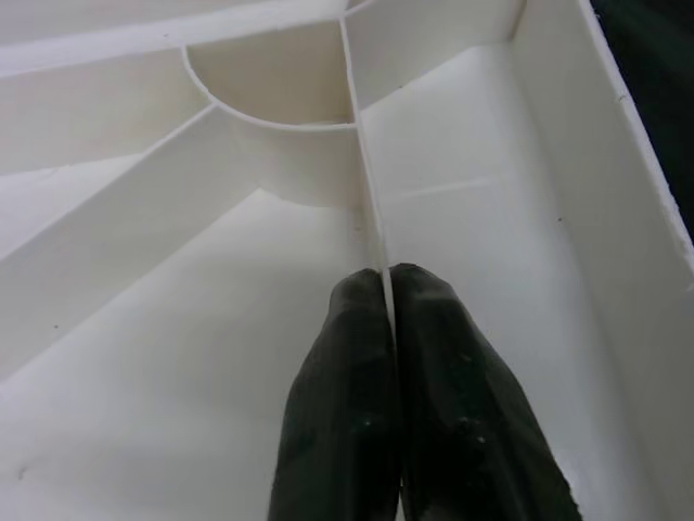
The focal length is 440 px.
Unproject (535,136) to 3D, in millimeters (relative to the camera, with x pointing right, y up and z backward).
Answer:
(50, 34, -121)

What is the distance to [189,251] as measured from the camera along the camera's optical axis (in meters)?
0.130

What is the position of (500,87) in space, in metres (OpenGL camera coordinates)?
(0.043, 0.050, -0.127)

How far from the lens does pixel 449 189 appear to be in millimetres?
128

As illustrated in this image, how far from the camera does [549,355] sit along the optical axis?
10.7cm

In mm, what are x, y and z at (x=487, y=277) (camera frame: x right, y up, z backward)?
(36, -5, -117)

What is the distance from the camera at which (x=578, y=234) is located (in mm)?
116

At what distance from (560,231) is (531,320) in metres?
0.029

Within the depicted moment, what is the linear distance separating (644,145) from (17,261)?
0.444ft

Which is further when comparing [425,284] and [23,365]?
[23,365]

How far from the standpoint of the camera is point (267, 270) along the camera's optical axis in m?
0.122

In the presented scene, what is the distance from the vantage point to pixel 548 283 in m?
0.114

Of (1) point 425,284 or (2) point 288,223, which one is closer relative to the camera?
(1) point 425,284

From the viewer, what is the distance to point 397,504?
63 millimetres

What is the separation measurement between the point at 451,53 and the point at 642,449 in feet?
0.390

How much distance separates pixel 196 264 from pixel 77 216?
35mm

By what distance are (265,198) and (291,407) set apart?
81 mm

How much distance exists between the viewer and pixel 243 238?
0.418 feet

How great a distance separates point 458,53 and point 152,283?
11.9 centimetres

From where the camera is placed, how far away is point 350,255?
0.382 feet
